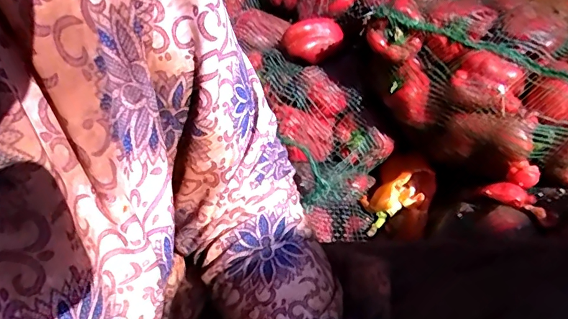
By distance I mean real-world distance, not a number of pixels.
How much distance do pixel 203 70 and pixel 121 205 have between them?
0.071 metres

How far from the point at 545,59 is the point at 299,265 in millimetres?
483

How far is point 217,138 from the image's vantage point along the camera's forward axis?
0.232 meters

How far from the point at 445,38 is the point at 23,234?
579 mm

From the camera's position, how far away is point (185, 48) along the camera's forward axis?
8.24 inches

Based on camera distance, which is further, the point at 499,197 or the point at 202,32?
the point at 499,197

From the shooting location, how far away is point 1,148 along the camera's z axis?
5.52 inches

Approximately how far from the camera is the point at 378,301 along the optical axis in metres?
0.270

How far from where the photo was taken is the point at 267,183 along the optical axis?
0.928ft

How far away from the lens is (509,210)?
1.689 feet

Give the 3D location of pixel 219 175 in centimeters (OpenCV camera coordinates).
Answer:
(-3.6, 0.9, 24.9)

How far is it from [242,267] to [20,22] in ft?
0.563

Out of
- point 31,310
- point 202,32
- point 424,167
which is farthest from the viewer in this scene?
point 424,167

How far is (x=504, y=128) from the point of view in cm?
56.5

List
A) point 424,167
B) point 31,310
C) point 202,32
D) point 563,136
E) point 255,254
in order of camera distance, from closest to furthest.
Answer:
point 31,310 < point 202,32 < point 255,254 < point 563,136 < point 424,167

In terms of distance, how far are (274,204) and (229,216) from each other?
0.094ft

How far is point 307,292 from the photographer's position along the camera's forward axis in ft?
0.842

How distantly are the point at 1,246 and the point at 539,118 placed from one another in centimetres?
57.8

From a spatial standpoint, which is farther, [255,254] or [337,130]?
[337,130]

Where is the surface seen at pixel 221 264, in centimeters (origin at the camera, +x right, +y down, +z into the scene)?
(-3.7, 6.3, 26.9)

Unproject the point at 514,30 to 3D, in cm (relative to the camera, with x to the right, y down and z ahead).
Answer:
(30.0, -16.9, 59.0)

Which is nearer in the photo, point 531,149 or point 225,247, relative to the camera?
point 225,247

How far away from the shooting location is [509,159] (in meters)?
0.565
